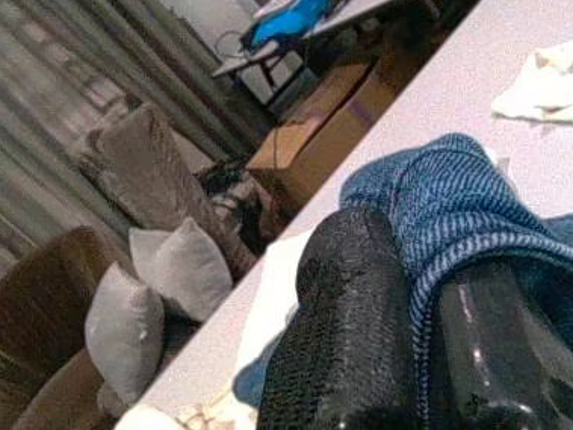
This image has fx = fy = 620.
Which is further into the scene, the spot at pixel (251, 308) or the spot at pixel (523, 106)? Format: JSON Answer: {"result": "spot at pixel (251, 308)"}
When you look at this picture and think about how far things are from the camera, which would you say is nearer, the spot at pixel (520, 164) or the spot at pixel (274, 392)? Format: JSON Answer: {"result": "spot at pixel (274, 392)"}
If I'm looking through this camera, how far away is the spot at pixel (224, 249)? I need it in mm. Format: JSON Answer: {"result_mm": 1325}
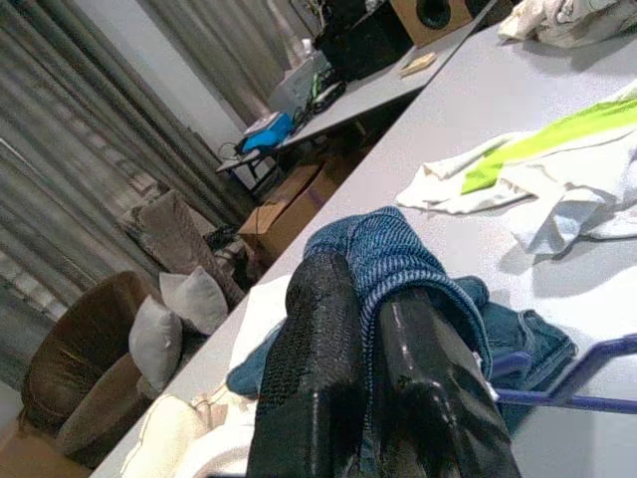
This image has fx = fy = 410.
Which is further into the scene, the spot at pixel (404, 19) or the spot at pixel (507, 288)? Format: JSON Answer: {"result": "spot at pixel (404, 19)"}
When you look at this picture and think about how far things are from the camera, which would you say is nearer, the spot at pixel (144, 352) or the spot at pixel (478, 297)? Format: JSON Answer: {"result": "spot at pixel (478, 297)"}
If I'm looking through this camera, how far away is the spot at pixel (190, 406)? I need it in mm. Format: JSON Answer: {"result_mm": 471}
